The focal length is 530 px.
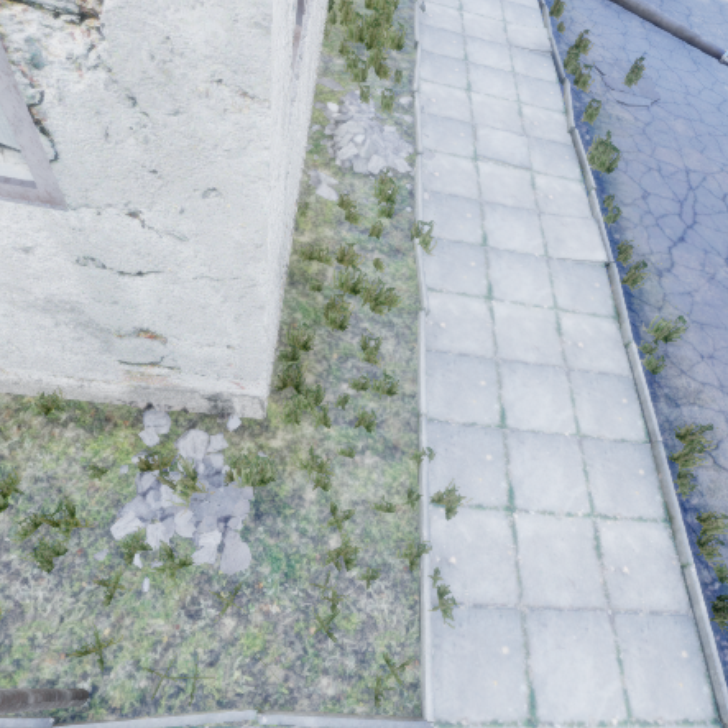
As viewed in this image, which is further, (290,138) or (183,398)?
(183,398)

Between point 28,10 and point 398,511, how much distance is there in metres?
4.73

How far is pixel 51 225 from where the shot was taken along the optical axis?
11.6 ft

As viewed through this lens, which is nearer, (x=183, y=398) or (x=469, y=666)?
(x=469, y=666)

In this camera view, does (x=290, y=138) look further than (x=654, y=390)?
No

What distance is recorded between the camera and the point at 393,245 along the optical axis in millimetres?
7518

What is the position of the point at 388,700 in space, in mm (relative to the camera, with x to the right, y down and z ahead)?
(232, 3009, 4600)

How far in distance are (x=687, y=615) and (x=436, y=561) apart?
9.40 ft

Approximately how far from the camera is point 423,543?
17.2 feet

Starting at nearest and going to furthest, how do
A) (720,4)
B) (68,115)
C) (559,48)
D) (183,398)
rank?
(68,115)
(183,398)
(559,48)
(720,4)

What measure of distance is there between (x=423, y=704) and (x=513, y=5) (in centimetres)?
1391

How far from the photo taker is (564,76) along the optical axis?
10628 mm

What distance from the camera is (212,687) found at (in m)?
4.47

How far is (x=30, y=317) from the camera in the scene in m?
4.41

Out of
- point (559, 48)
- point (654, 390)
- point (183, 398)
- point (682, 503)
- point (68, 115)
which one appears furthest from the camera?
point (559, 48)

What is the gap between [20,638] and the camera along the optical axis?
4477 millimetres

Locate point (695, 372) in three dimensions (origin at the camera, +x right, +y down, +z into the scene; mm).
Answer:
(4805, 126, 7255)

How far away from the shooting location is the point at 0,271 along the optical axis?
3945 mm

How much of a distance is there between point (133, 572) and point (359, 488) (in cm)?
222

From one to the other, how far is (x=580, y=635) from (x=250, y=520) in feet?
11.6

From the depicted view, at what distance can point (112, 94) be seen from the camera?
2740 millimetres

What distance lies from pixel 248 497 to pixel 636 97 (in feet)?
37.6

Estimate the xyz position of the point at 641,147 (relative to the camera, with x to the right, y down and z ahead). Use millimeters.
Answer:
(5476, -4244, 10068)
